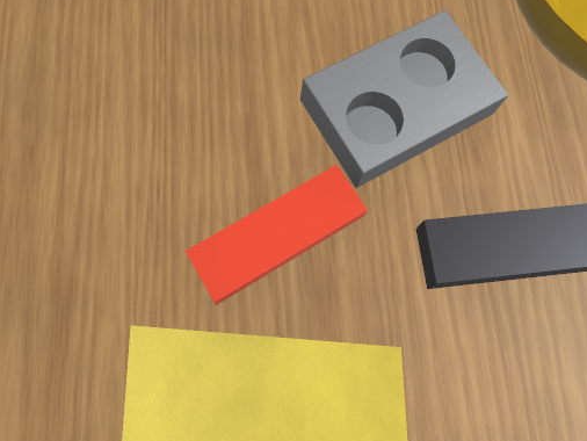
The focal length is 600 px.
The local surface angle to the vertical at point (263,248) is 90 degrees.
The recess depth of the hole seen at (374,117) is 1.7 centimetres.
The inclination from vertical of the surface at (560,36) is 12 degrees.
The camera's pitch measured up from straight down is 16 degrees.
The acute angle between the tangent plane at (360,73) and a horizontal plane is 0 degrees.
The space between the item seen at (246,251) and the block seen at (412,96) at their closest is 0.5 centimetres.
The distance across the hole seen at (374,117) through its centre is 3.0 centimetres.
